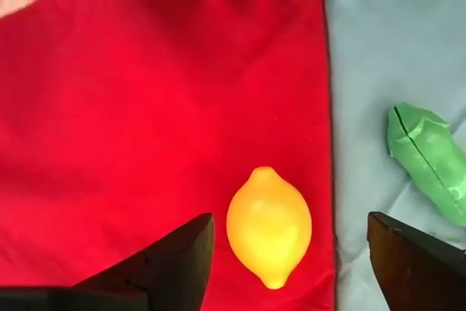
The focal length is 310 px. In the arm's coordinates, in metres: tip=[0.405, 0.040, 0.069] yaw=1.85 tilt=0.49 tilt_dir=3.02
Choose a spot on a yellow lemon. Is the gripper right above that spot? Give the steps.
Yellow lemon: at (268, 226)
Spot straight below the gripper: (261, 220)
Offset right in the picture ≈ 0.004 m
Offset up in the picture ≈ -0.002 m
Picture right, in the arm's axes = (cos(yaw), sin(yaw)) = (cos(1.85), sin(1.85)) = (-0.276, 0.961)
Picture up, in the arm's axes = (-sin(yaw), cos(yaw)) = (-0.961, -0.276)
Move = offset right × picture right + offset up × picture up = 0.004 × (-0.276, 0.961) + (-0.002) × (-0.961, -0.276) = (0.001, 0.004) m
New position = tip + move = (0.405, 0.040) + (0.001, 0.004) = (0.406, 0.044) m
Distance to move = √(0.001² + 0.004²) = 0.004 m
Lined up (within 0.02 m)? 0.004 < 0.02, so yes
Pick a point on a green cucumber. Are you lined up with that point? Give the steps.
Green cucumber: at (440, 165)
Spot straight below the gripper: (261, 220)
Offset right in the picture ≈ 0.103 m
Offset up in the picture ≈ 0.029 m
Picture right, in the arm's axes = (cos(yaw), sin(yaw)) = (cos(1.85), sin(1.85)) = (-0.276, 0.961)
Picture up, in the arm's axes = (-sin(yaw), cos(yaw)) = (-0.961, -0.276)
Move = offset right × picture right + offset up × picture up = 0.103 × (-0.276, 0.961) + 0.029 × (-0.961, -0.276) = (-0.056, 0.091) m
New position = tip + move = (0.405, 0.040) + (-0.056, 0.091) = (0.349, 0.131) m
Distance to move = √((-0.056)² + 0.091²) = 0.107 m
Lined up (within 0.02 m)? 0.107 ≥ 0.02, so no
